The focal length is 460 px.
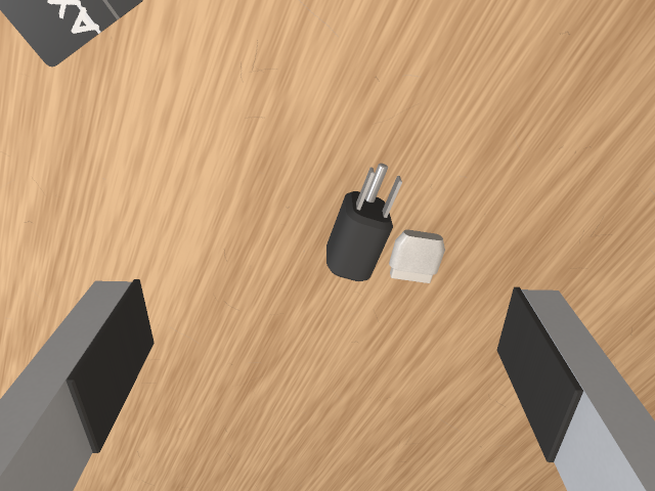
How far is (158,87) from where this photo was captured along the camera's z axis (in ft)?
0.65

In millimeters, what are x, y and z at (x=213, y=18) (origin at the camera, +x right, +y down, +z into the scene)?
(-46, -92, 185)

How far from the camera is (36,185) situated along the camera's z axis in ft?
0.73

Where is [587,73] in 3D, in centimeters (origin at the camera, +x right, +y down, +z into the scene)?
(11.2, -7.4, 19.5)

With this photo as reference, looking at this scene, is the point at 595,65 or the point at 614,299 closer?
the point at 595,65

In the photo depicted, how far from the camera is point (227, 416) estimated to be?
30.7cm

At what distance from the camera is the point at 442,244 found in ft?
0.76

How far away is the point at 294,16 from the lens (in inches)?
7.25

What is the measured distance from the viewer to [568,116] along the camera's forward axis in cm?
20.5

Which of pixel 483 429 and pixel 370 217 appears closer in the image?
pixel 370 217

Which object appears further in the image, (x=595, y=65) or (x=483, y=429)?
(x=483, y=429)

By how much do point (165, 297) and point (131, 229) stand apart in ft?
0.14

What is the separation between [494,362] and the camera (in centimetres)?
28.2

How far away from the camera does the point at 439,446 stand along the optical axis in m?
0.32

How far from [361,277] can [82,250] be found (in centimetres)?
14.8

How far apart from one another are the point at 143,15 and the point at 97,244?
0.383 ft

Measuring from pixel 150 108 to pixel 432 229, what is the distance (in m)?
0.15
